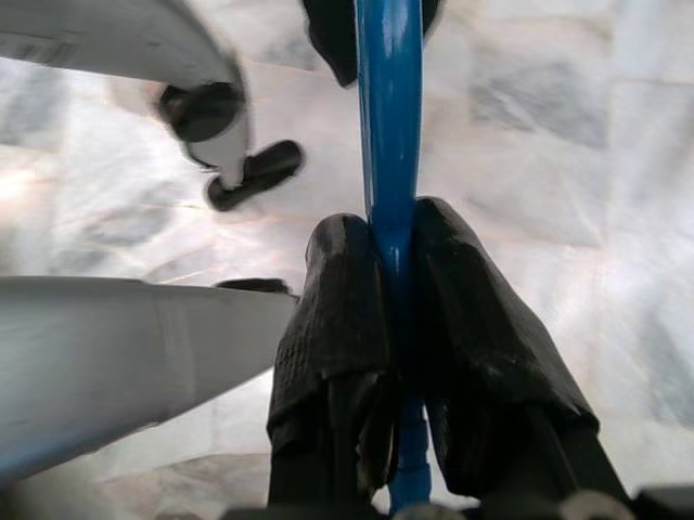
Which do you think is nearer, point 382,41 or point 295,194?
point 382,41

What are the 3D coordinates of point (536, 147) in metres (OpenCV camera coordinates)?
(0.336, -0.189, 0.776)

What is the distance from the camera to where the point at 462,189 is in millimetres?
773

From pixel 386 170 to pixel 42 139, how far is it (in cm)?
100.8

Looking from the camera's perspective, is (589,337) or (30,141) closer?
(589,337)

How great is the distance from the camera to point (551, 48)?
0.821 m

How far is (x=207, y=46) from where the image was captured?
1.219 ft

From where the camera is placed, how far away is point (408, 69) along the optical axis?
0.066 meters

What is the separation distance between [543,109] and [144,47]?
700 millimetres

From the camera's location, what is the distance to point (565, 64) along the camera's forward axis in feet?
2.664

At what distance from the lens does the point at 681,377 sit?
0.679 m

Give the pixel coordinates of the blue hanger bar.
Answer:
[390, 130]

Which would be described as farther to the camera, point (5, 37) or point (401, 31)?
point (5, 37)

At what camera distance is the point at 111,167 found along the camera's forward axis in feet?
2.702

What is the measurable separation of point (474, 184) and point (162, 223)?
0.573 m

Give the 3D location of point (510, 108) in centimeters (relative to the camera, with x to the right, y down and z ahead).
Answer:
(29.7, -26.6, 79.8)

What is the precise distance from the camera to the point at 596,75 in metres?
0.804

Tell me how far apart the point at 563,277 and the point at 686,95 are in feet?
1.363
